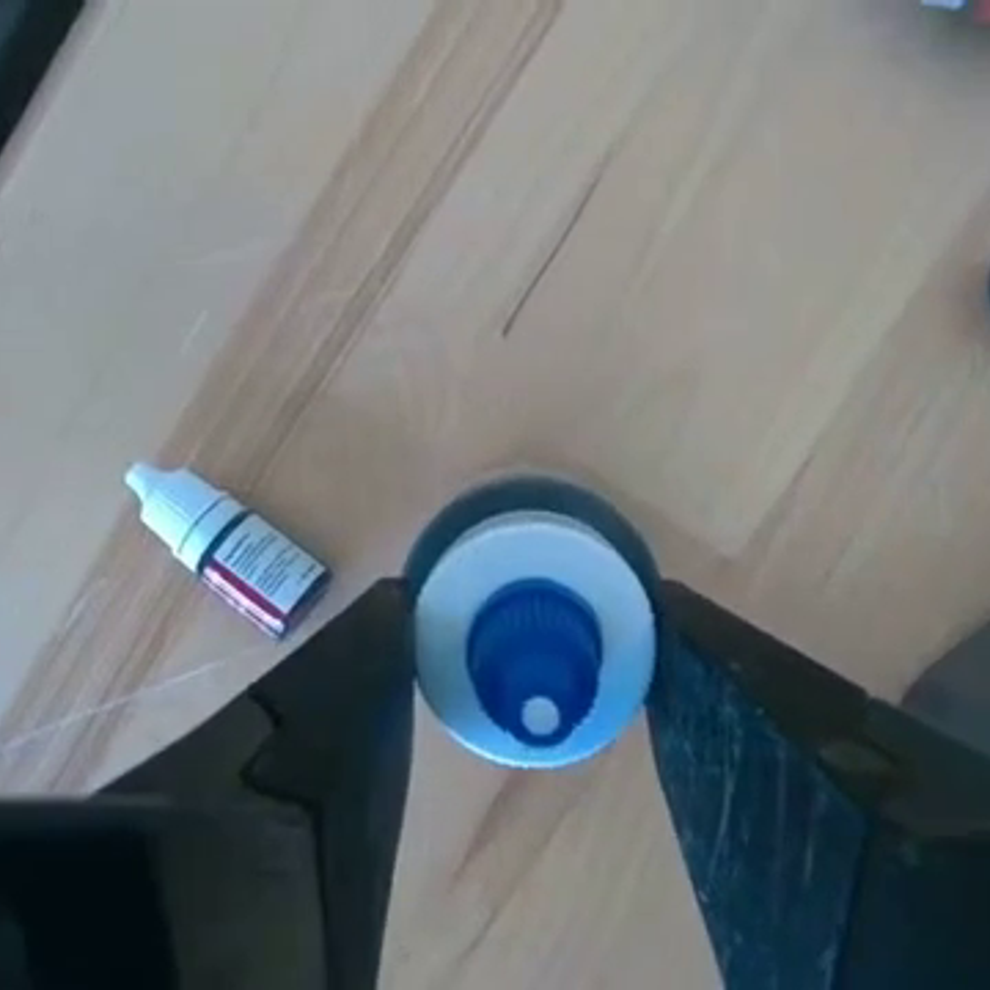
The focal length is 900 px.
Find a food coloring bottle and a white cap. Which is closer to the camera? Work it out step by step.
Food coloring bottle: at (529, 655), depth ≈ 9.0 cm
White cap: at (188, 515), depth ≈ 18.4 cm
Depths: 9.0 < 18.4
Closer: food coloring bottle
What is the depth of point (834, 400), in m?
0.184
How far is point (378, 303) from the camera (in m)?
0.195
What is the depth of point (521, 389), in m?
0.192
